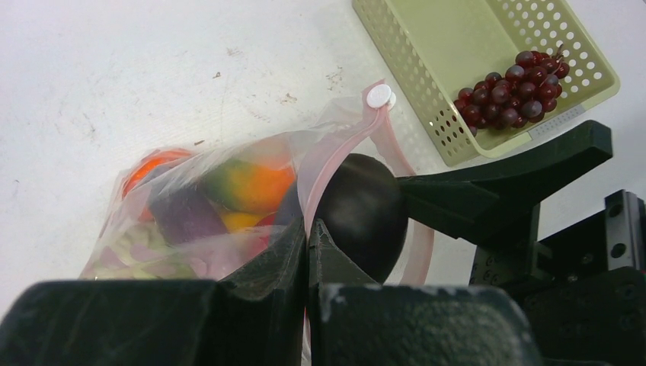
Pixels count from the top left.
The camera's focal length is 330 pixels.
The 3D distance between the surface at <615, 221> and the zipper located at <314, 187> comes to 124 millimetres.
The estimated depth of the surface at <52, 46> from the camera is 406 millimetres.
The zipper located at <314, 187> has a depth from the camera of 142 millimetres.
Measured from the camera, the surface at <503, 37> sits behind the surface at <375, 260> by 310 millimetres.
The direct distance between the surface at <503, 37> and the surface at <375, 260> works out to 466 millimetres.
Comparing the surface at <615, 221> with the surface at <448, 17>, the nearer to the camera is the surface at <615, 221>.
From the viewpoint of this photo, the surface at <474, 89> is 422 millimetres away.
